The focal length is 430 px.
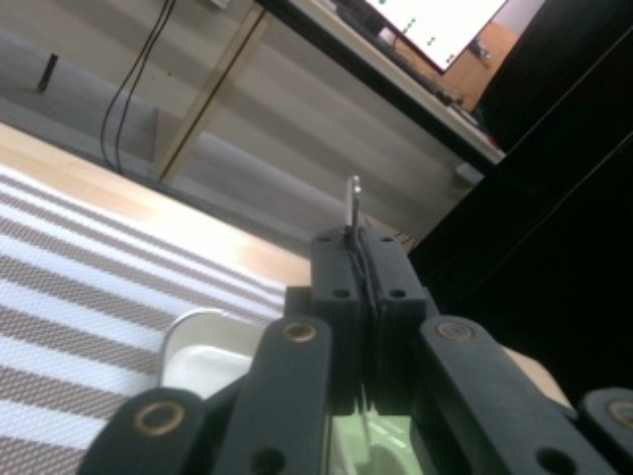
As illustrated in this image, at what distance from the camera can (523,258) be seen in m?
1.351

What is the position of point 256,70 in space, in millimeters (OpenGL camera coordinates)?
(-175, 483, -1235)

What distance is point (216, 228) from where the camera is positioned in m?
0.313

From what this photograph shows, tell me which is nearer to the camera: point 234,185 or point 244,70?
point 244,70

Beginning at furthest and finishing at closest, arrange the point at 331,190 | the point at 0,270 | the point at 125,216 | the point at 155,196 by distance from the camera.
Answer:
the point at 331,190
the point at 155,196
the point at 125,216
the point at 0,270

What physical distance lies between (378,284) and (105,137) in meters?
1.462

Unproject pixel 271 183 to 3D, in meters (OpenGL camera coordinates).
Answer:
(-0.180, 0.220, -1.734)

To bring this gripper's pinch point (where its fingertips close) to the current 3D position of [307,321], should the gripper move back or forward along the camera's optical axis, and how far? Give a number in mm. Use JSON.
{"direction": "back", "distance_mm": 38}

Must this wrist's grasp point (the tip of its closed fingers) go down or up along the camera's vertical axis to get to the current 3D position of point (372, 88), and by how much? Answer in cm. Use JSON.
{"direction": "up", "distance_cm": 34.4}

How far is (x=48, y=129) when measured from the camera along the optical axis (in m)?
1.249

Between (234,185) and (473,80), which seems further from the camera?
(473,80)

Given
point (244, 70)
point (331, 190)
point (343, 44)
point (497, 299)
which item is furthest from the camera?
point (331, 190)

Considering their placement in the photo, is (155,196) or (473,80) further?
(473,80)

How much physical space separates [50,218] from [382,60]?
95.4cm

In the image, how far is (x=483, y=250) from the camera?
1.312 m

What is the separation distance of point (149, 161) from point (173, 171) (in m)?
0.095

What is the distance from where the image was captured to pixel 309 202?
1.810m

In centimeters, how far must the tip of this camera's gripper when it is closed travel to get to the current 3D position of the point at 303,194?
169.1

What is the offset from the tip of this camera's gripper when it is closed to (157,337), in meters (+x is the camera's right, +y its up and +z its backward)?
(-0.079, -0.037, -0.077)

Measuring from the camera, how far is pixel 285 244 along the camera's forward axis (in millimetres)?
1624

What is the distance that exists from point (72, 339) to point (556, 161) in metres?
1.271

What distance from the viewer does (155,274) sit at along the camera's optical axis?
8.56 inches

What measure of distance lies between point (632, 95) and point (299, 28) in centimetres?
83.5

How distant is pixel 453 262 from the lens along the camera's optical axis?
133.9 centimetres

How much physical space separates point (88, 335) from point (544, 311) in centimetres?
139.6

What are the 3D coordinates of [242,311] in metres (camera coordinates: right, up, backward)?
(-0.041, -0.041, -0.239)

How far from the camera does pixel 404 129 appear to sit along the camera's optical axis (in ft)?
4.853
